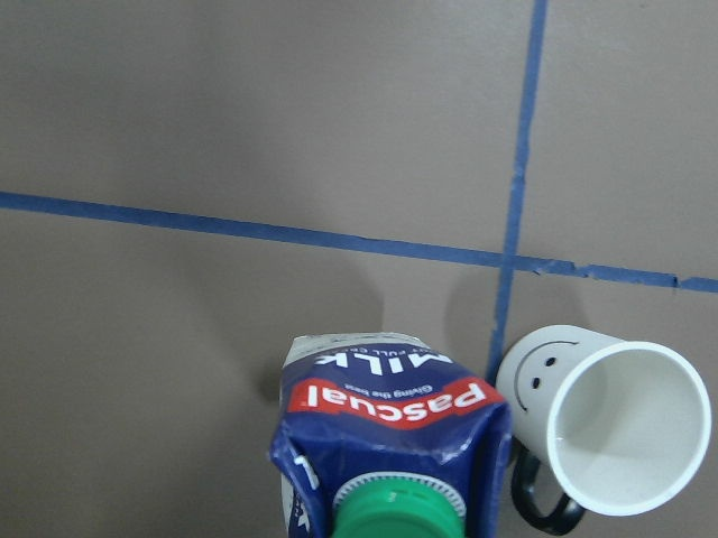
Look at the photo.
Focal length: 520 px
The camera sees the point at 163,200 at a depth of 32.7 centimetres.
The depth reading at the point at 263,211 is 33.5 centimetres.
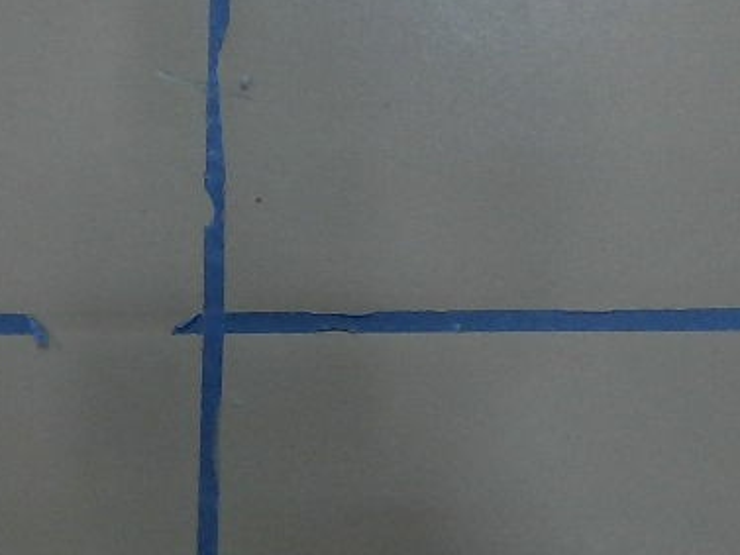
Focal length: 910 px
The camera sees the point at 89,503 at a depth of 42.1 centimetres.
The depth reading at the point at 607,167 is 41.2 centimetres.
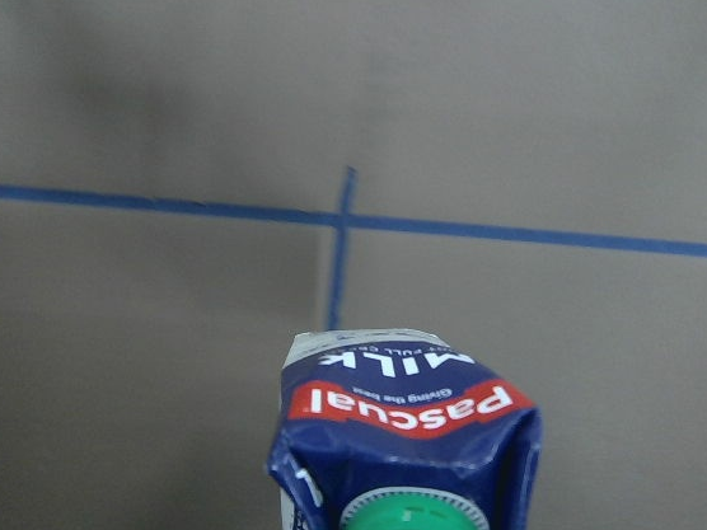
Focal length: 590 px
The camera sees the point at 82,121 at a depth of 40.5 centimetres.
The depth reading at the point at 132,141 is 40.6 centimetres.
